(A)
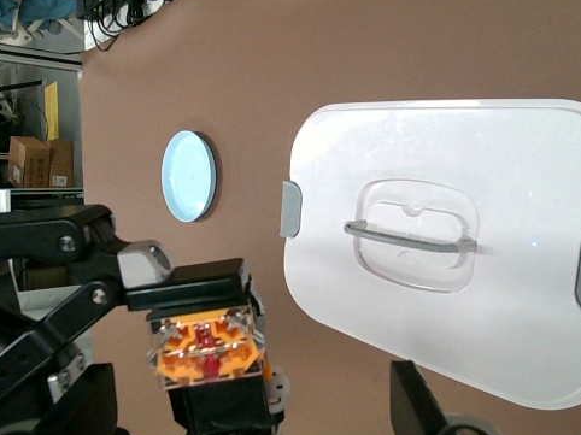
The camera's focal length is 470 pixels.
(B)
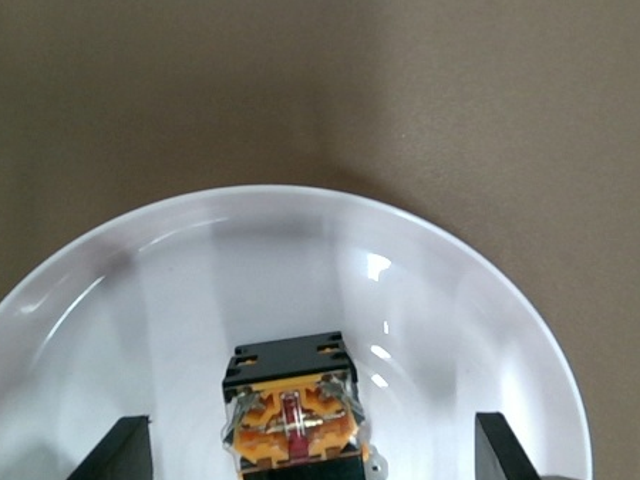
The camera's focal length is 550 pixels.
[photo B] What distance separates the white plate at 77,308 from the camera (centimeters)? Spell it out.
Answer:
Sixteen centimetres.
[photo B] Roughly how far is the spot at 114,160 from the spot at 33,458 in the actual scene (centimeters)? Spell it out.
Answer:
Nine centimetres.
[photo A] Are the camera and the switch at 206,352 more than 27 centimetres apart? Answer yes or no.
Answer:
No.
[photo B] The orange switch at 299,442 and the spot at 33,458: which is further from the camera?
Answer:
The spot at 33,458.
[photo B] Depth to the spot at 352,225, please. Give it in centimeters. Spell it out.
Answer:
Fifteen centimetres.
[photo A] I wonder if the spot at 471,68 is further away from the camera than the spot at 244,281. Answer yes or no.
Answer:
Yes.
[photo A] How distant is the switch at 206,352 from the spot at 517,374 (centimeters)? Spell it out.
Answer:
Thirty centimetres.
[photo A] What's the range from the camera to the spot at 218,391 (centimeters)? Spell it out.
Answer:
Sixteen centimetres.
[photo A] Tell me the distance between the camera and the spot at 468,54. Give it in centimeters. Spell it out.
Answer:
Fifty-three centimetres.
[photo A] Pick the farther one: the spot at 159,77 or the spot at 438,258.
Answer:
The spot at 159,77.
